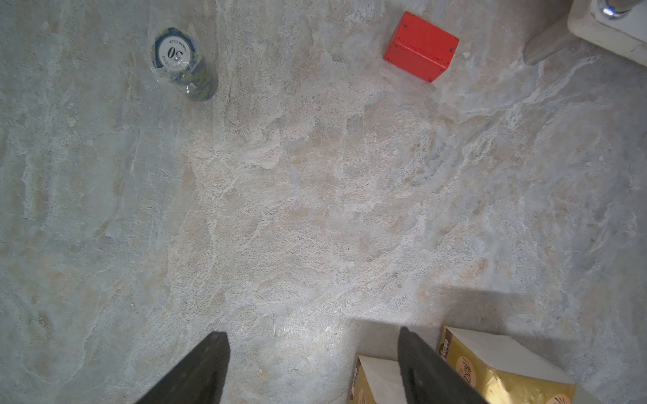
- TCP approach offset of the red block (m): 0.187
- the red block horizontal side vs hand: right
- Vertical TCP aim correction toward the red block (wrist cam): up
